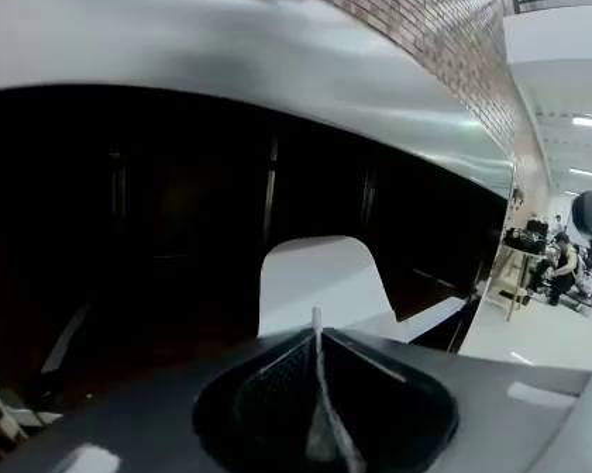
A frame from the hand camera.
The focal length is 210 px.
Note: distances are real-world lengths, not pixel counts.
direct distance the point at column 427, row 137–the point at column 398, row 107:
0.046 meters
more remote of the point at column 299, row 82 and the point at column 427, row 137:
the point at column 427, row 137
spatial distance the point at column 299, row 82 to the point at column 195, row 59:
0.053 meters
distance the point at column 378, row 65 to the point at column 499, row 168:
0.325 meters
depth of the point at column 499, row 168:
0.261 meters
camera range to the point at column 398, row 107:
0.131 meters
the point at column 378, row 65 depth from viewpoint:
0.114 meters
